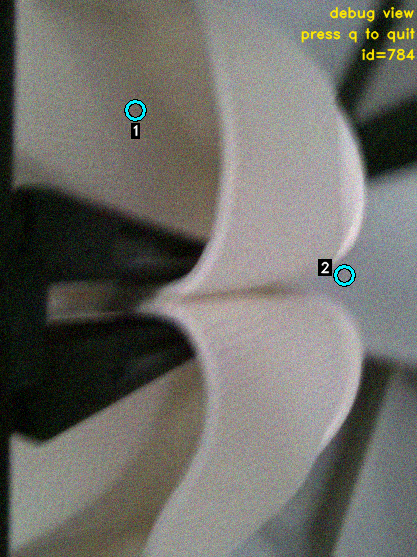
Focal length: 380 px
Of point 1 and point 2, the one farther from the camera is point 2.
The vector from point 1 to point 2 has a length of 46.4 centimeters.
